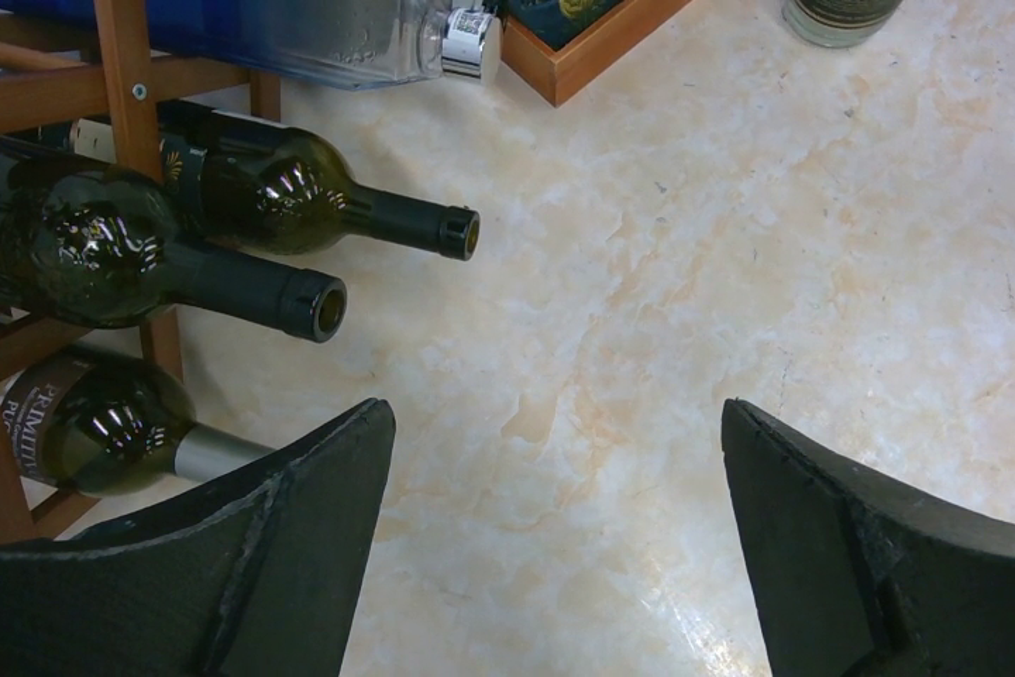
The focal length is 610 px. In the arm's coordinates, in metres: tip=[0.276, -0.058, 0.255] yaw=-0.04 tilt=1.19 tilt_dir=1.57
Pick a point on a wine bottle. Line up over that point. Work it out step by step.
Wine bottle: pixel (81, 250)
Spot straight below the gripper: (593, 491)
Gap right in the picture ≈ -0.203 m
Gap up in the picture ≈ 0.084 m
Picture right, in the arm's axes = (cos(yaw), sin(yaw)) = (cos(-0.04), sin(-0.04)) = (0.999, -0.040)
Picture up, in the arm's axes = (-sin(yaw), cos(yaw)) = (0.040, 0.999)
Move = gap right × picture right + gap up × picture up = -0.203 × (0.999, -0.040) + 0.084 × (0.040, 0.999) = (-0.199, 0.092) m
New position = tip + move = (0.276, -0.058) + (-0.199, 0.092) = (0.077, 0.034) m
Distance to move = √((-0.199)² + 0.092²) = 0.219 m
Lined up before the move (within 0.02 m)? 0.219 ≥ 0.02, so no
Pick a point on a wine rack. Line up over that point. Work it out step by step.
Wine rack: pixel (110, 83)
Spot straight below the gripper: (593, 491)
Gap right in the picture ≈ -0.213 m
Gap up in the picture ≈ 0.172 m
Picture right, in the arm's axes = (cos(yaw), sin(yaw)) = (cos(-0.04), sin(-0.04)) = (0.999, -0.040)
Picture up, in the arm's axes = (-sin(yaw), cos(yaw)) = (0.040, 0.999)
Move = gap right × picture right + gap up × picture up = -0.213 × (0.999, -0.040) + 0.172 × (0.040, 0.999) = (-0.206, 0.180) m
New position = tip + move = (0.276, -0.058) + (-0.206, 0.180) = (0.070, 0.122) m
Distance to move = √((-0.206)² + 0.180²) = 0.274 m
Lined up before the move (within 0.02 m)? 0.274 ≥ 0.02, so no
